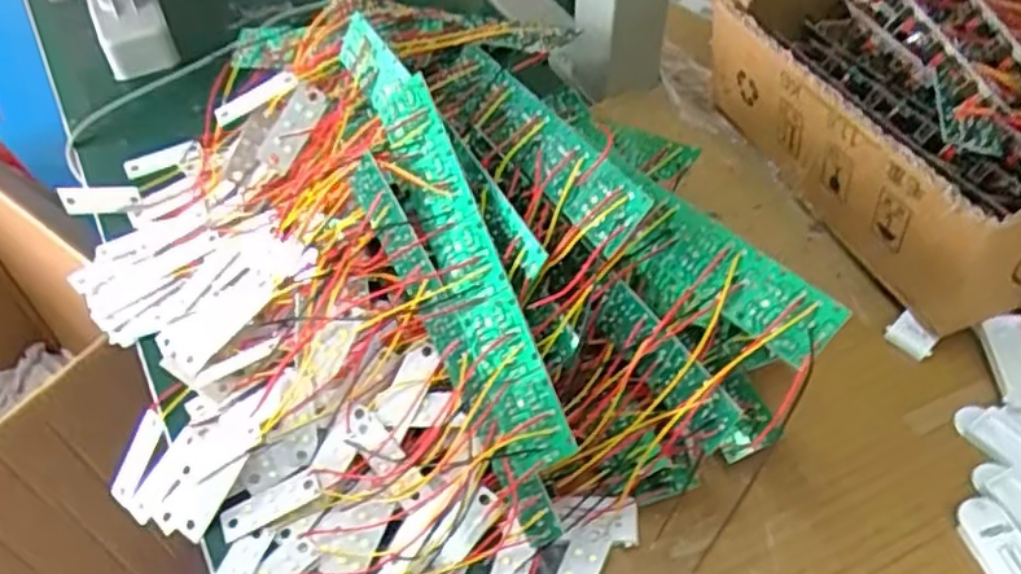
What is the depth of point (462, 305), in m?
0.32
